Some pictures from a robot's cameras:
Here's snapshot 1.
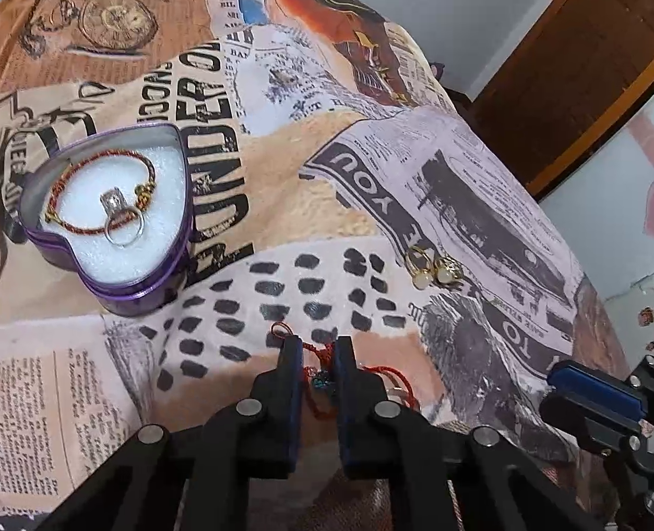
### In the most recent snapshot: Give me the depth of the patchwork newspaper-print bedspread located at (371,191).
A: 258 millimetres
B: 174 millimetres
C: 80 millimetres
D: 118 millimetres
B: 174 millimetres

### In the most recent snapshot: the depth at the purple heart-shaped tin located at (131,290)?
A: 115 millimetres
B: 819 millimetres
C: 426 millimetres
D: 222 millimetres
A: 115 millimetres

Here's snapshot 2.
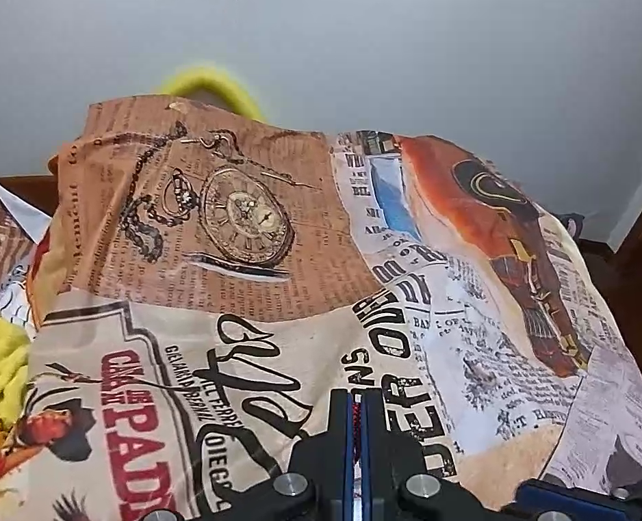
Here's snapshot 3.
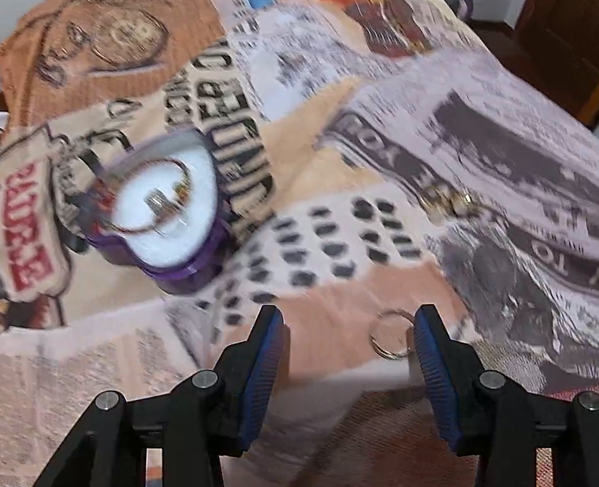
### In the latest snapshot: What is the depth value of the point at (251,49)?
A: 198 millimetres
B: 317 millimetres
B: 317 millimetres

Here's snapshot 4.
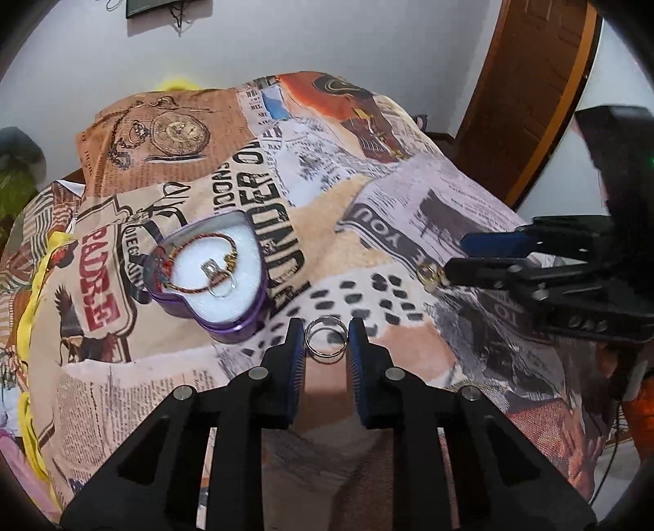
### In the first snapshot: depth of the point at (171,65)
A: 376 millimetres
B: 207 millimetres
B: 207 millimetres

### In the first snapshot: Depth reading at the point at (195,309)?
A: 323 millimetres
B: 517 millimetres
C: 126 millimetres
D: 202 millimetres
C: 126 millimetres

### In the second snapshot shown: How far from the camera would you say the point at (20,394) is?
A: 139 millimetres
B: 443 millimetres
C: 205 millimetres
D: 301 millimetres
D: 301 millimetres

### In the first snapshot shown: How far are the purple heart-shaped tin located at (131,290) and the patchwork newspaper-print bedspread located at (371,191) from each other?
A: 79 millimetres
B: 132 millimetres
B: 132 millimetres

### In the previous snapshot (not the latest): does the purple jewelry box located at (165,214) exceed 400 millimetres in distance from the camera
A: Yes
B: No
B: No

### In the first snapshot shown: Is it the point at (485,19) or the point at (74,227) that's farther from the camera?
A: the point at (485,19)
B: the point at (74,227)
A: the point at (485,19)

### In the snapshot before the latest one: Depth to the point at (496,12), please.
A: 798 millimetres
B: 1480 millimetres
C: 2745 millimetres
B: 1480 millimetres

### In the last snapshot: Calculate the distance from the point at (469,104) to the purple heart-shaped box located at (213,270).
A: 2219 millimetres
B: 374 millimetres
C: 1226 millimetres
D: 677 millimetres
A: 2219 millimetres

